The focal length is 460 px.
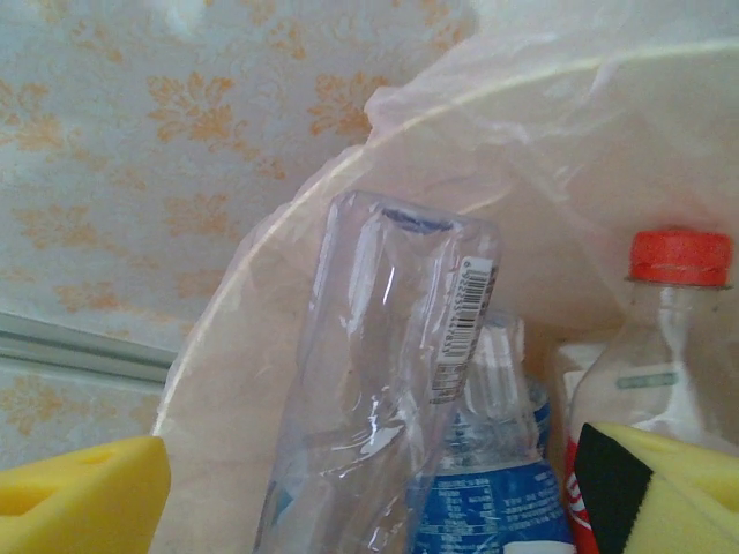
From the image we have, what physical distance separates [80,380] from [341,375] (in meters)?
0.417

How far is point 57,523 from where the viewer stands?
6.4cm

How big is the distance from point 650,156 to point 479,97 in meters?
0.053

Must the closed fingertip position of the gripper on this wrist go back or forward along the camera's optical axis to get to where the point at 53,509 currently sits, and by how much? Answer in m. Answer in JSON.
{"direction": "back", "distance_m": 0.030}

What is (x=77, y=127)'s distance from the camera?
0.258 metres

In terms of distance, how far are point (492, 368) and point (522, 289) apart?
4.5 centimetres

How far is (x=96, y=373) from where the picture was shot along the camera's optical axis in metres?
0.451

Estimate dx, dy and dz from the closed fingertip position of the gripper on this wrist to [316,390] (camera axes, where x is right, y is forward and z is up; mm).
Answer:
(-15, 44, 0)

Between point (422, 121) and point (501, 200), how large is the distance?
0.047 meters

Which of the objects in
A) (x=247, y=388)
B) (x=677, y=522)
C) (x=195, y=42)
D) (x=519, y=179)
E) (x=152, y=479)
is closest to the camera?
(x=677, y=522)

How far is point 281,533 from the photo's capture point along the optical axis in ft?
0.471

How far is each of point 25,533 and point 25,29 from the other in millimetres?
242

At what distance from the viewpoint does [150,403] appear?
19.53 inches

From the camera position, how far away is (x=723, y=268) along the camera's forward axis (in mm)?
154

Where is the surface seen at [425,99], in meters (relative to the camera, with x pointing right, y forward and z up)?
(0.018, 0.134, 0.053)

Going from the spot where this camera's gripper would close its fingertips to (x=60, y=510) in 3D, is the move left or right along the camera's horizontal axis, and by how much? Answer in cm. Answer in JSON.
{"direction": "left", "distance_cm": 4.5}

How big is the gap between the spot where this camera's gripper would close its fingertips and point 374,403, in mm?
40

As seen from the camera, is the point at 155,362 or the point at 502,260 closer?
the point at 502,260

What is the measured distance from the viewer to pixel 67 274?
1.197 feet

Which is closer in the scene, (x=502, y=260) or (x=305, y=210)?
(x=305, y=210)

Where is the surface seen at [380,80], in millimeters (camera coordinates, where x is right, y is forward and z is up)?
(10, 273, 119)

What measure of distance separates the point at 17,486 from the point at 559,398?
25.7 centimetres

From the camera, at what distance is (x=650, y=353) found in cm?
16.5

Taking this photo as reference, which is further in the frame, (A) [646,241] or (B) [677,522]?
(A) [646,241]

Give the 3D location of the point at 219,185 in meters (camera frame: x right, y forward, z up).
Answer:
(-0.101, 0.319, 0.065)

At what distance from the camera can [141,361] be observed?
1.583 ft

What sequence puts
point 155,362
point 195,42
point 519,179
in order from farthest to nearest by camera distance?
point 155,362
point 195,42
point 519,179
